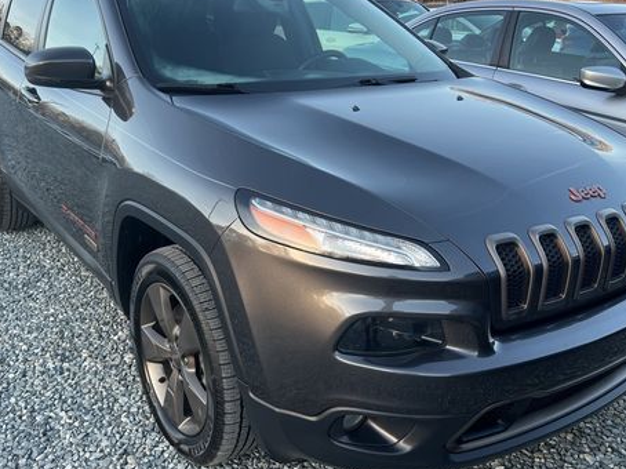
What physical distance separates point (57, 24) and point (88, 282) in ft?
4.74

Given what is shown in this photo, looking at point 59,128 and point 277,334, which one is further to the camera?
point 59,128

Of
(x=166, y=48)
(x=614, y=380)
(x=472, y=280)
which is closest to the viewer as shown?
(x=472, y=280)

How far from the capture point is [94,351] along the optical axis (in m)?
3.18

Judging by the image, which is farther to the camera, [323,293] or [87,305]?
[87,305]

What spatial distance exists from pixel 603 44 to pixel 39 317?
384 centimetres

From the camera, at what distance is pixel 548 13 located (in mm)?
4759

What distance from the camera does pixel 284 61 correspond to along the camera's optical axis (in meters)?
2.91

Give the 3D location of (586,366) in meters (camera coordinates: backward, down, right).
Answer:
(-1.93, 0.38, 0.79)

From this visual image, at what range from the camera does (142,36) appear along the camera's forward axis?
2664 millimetres

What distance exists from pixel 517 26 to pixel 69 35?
3.27 meters

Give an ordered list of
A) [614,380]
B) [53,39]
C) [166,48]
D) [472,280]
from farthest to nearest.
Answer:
[53,39] → [166,48] → [614,380] → [472,280]

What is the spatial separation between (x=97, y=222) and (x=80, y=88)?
54cm

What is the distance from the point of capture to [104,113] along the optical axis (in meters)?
2.62

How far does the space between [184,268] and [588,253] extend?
1.22 m

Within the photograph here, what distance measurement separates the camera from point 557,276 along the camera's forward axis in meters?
1.86

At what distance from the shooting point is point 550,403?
2026mm

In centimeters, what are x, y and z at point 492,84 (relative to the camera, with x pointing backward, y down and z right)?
(-315, -72, 86)

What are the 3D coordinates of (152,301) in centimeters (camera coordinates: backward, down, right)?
(-242, 24, -58)

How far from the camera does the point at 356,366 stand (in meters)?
1.75

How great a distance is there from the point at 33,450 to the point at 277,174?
1442 mm

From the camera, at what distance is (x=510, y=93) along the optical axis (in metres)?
3.02

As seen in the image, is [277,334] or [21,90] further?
[21,90]
